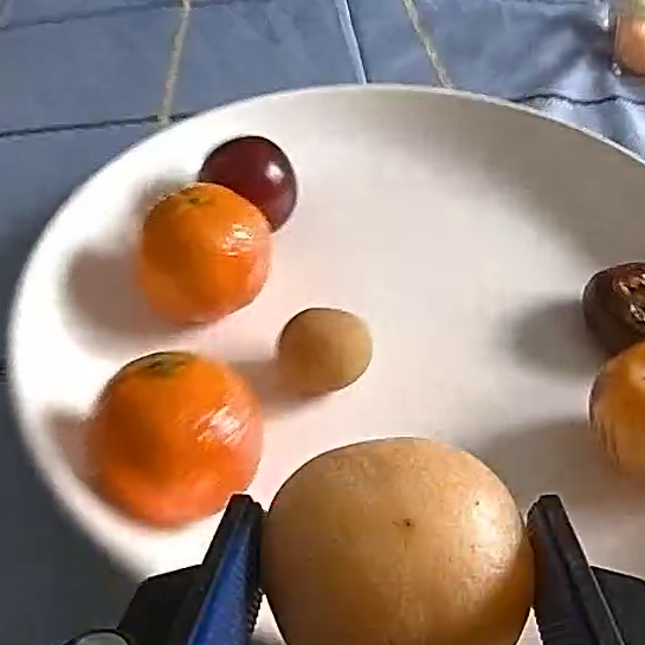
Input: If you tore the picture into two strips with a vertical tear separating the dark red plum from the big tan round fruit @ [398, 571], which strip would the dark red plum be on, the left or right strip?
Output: left
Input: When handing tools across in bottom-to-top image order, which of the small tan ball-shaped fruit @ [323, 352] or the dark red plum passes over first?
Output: the small tan ball-shaped fruit
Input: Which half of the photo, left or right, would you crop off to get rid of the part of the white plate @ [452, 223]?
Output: right
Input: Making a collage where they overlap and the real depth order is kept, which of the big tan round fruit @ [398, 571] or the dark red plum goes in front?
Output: the big tan round fruit
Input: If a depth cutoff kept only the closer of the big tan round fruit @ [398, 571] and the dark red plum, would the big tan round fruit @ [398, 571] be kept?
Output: yes
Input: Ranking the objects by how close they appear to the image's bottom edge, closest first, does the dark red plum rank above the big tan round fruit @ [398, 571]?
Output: no
